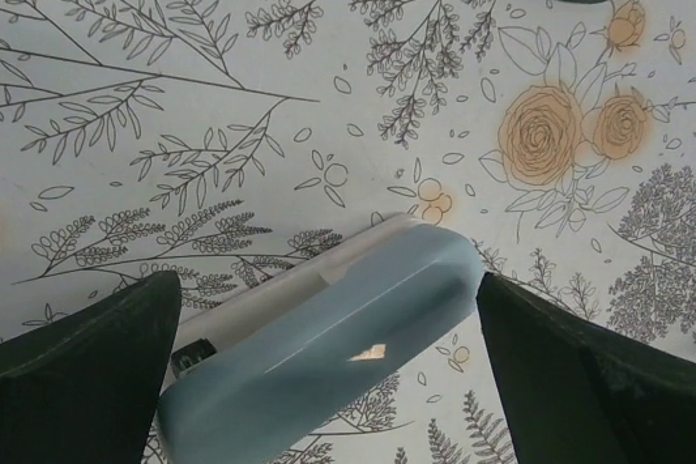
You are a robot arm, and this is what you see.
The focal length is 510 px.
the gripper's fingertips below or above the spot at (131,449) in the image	Above.
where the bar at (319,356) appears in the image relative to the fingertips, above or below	Below.
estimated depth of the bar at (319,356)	0.137m.
